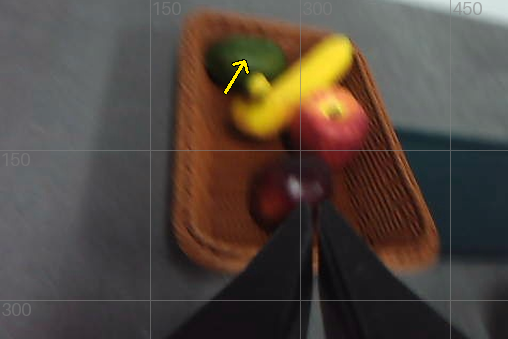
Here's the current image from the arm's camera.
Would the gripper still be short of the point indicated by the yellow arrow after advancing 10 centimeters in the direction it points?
yes
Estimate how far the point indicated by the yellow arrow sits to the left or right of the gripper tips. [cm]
left: 7.0
